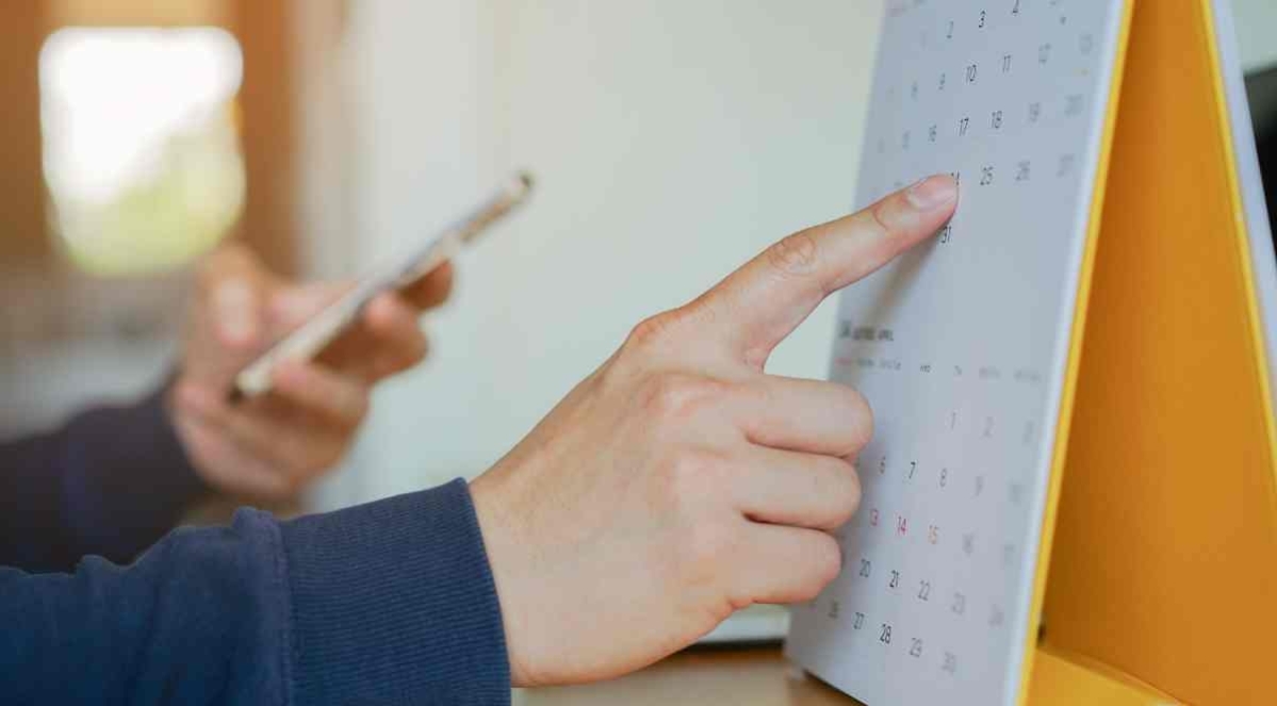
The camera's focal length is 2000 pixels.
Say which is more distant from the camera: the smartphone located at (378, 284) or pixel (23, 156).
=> Probably pixel (23, 156).
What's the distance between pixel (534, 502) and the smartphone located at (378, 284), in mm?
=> It comes to 324mm.
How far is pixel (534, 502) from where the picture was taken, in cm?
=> Its depth is about 44.6cm.
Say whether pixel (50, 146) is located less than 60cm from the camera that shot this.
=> No
